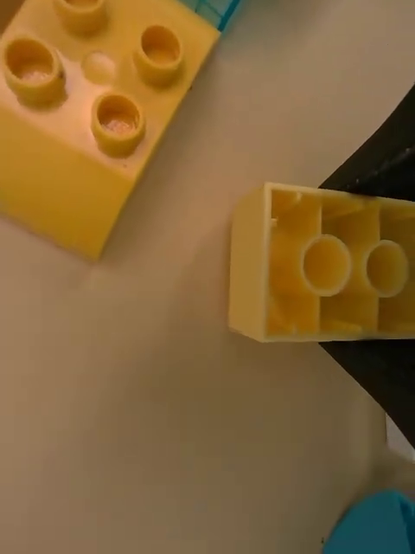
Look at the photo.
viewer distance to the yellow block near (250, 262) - 8cm
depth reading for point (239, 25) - 9cm
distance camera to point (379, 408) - 11cm
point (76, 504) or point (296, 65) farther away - point (296, 65)
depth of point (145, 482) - 8cm
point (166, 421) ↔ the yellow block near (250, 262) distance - 5cm
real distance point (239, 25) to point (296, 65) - 2cm
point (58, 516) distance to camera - 8cm
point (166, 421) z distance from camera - 9cm
